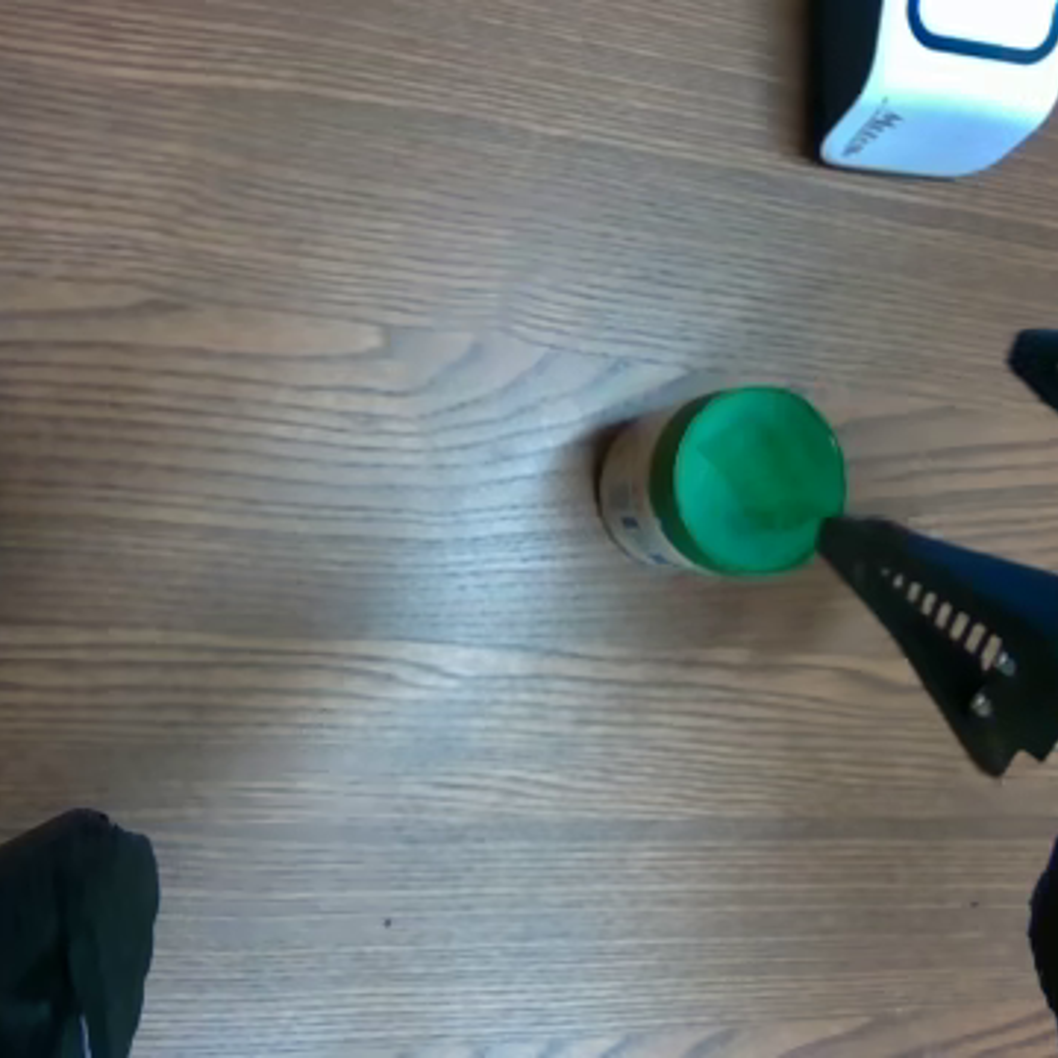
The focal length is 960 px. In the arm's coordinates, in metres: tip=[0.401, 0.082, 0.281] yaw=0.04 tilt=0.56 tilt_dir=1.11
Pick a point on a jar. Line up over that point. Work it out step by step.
Jar: pixel (747, 486)
Going straight down, the gripper lands at: (365, 635)
Error right in the image ≈ 0.119 m
Error up in the image ≈ 0.055 m
Image right, in the arm's axes = (cos(yaw), sin(yaw)) = (cos(0.04), sin(0.04)) = (0.999, 0.040)
Image up, in the arm's axes = (-sin(yaw), cos(yaw)) = (-0.040, 0.999)
Move = error right × image right + error up × image up = 0.119 × (0.999, 0.040) + 0.055 × (-0.040, 0.999) = (0.117, 0.060) m
Target = tip + move = (0.401, 0.082) + (0.117, 0.060) = (0.518, 0.142) m
Distance to move = √(0.117² + 0.060²) = 0.131 m
Lined up already (within 0.02 m)? 0.131 ≥ 0.02, so no
